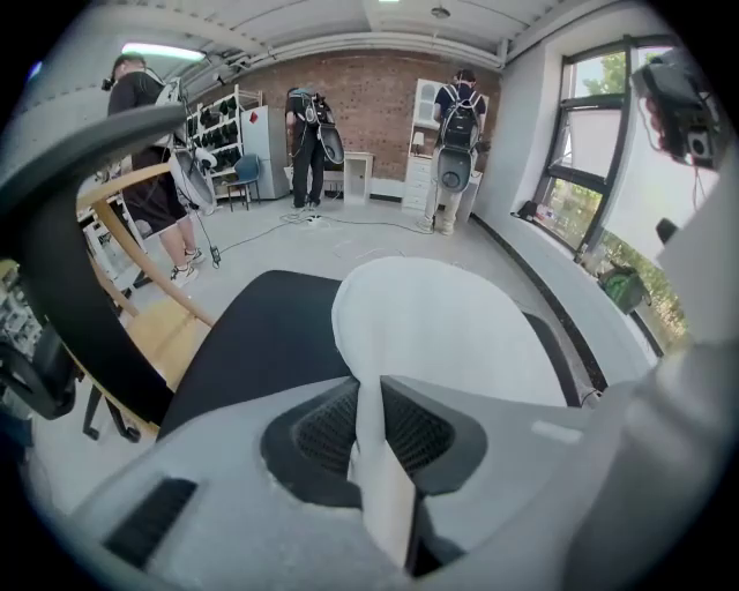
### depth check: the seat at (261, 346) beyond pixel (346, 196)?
Nope

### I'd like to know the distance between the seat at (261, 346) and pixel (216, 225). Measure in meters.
2.59 m

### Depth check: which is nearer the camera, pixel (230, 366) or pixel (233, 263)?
Pixel (230, 366)

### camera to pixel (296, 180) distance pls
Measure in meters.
1.85 m

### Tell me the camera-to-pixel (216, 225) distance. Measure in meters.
1.74 m

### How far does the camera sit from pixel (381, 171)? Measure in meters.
2.56 m

